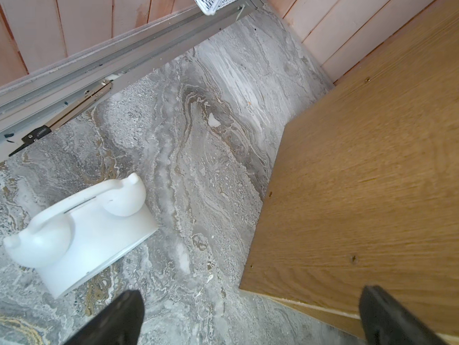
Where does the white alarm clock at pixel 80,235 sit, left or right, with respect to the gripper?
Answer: Left, as far as I can tell.
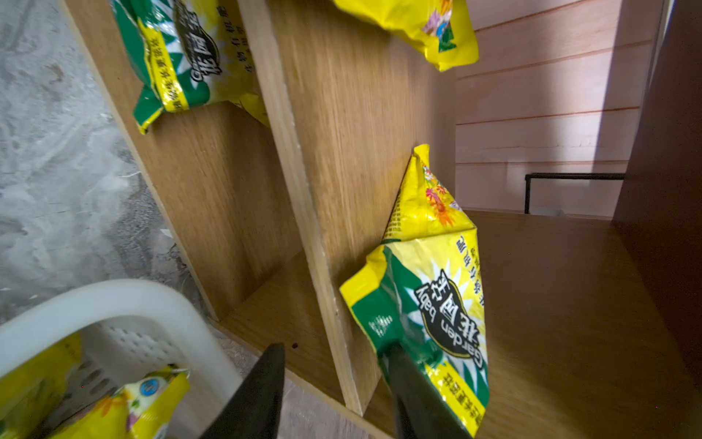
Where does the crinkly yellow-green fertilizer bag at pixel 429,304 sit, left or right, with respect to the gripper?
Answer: Right, as far as I can tell.
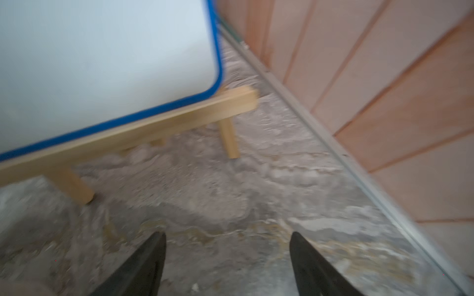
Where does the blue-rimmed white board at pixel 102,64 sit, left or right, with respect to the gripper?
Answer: Left, as far as I can tell.
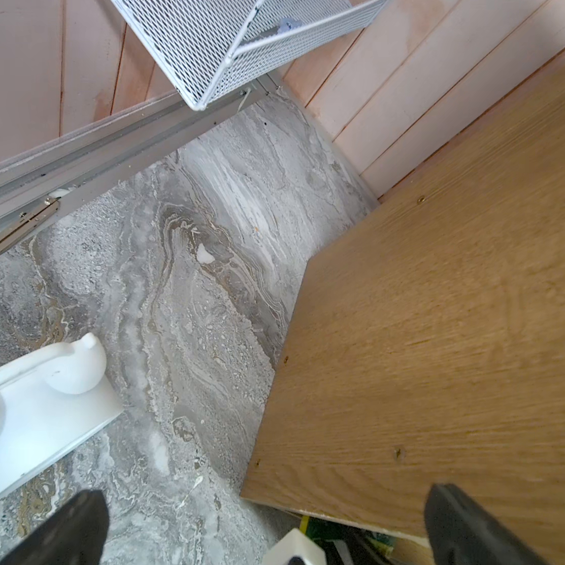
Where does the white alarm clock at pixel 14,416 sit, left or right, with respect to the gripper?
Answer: Left, as far as I can tell.
